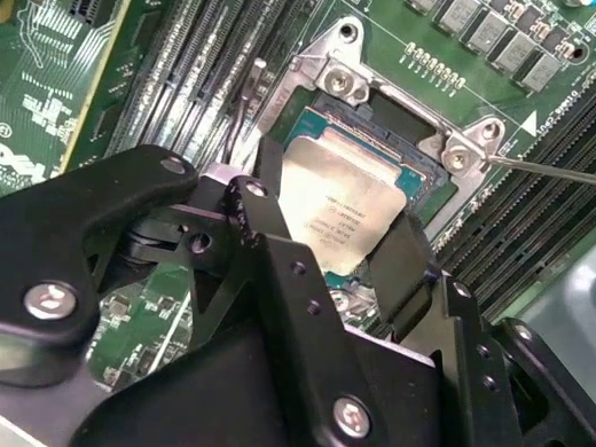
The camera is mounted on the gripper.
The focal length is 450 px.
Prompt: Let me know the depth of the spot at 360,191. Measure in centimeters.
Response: 14.4 centimeters

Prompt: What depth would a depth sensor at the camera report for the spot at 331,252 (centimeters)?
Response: 15.5 centimeters

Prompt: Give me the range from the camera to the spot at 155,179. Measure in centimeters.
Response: 9.7 centimeters

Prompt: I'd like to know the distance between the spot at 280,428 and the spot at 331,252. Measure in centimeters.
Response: 9.5 centimeters

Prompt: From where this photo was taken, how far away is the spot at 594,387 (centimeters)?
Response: 14.4 centimeters

